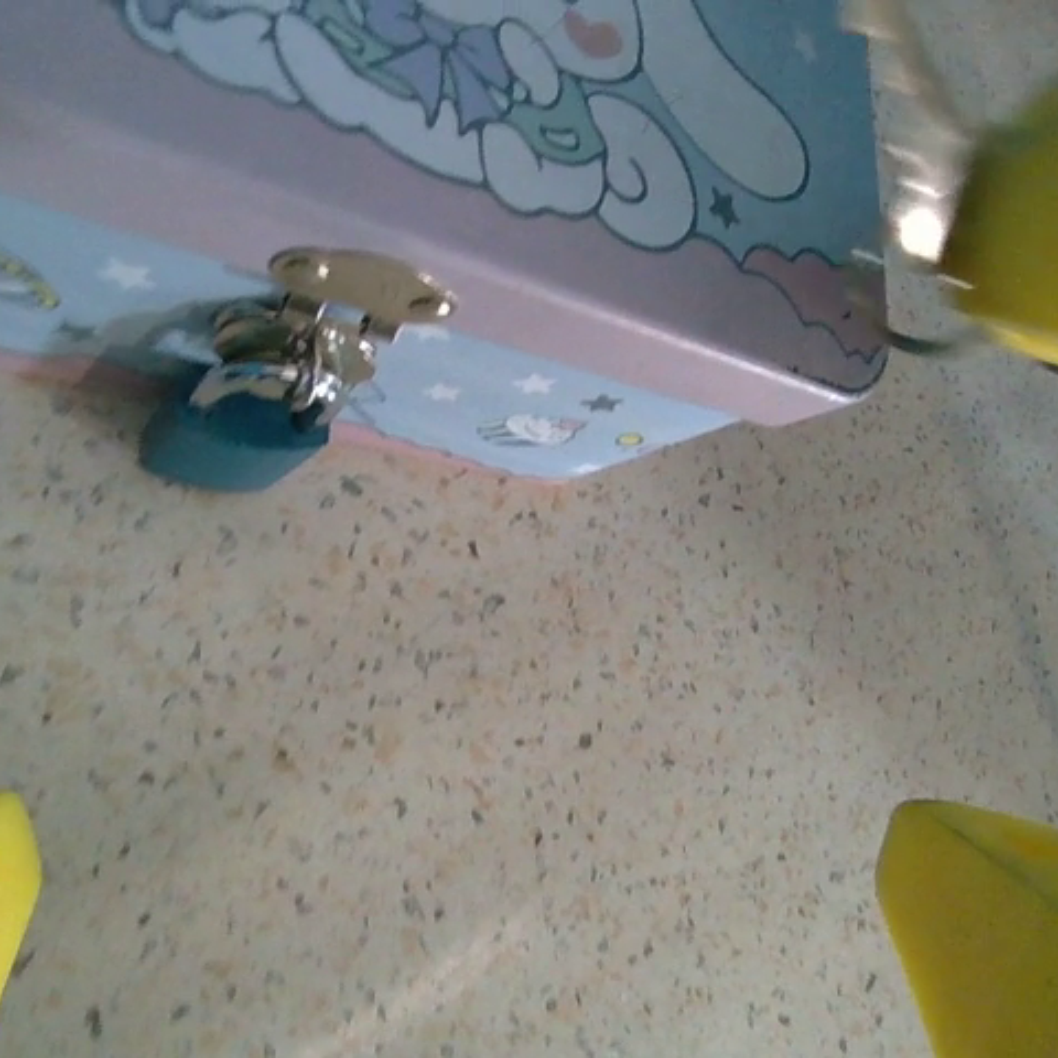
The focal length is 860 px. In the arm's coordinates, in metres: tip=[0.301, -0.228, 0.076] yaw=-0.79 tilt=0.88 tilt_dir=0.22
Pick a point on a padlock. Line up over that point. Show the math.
Padlock: at (261, 408)
Going straight down, the gripper lands at: (255, 803)
Offset right in the image ≈ -0.014 m
Offset up in the image ≈ 0.059 m
Image right, in the arm's axes = (cos(yaw), sin(yaw)) = (cos(-0.79), sin(-0.79)) = (0.704, -0.710)
Image up, in the arm's axes = (-sin(yaw), cos(yaw)) = (0.710, 0.704)
Move = offset right · image right + offset up · image up = -0.014 · (0.704, -0.710) + 0.059 · (0.710, 0.704) = (0.032, 0.051) m
Target = tip + move = (0.301, -0.228) + (0.032, 0.051) = (0.333, -0.177) m
Distance to move = √(0.032² + 0.051²) = 0.060 m
Lined up before moving (within 0.02 m)? 0.060 ≥ 0.02, so no
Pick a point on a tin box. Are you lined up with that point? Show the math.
Tin box: at (466, 133)
Going straight down, the gripper lands at: (255, 803)
Offset right in the image ≈ -0.007 m (measured parallel to the ground, though from here the point appears right of the landing spot)
Offset up in the image ≈ 0.078 m
Image right, in the arm's axes = (cos(yaw), sin(yaw)) = (cos(-0.79), sin(-0.79)) = (0.704, -0.710)
Image up, in the arm's axes = (-sin(yaw), cos(yaw)) = (0.710, 0.704)
Move = offset right · image right + offset up · image up = -0.007 · (0.704, -0.710) + 0.078 · (0.710, 0.704) = (0.050, 0.060) m
Target = tip + move = (0.301, -0.228) + (0.050, 0.060) = (0.351, -0.168) m
Distance to move = √(0.050² + 0.060²) = 0.078 m
Lined up (within 0.02 m)? 0.078 ≥ 0.02, so no
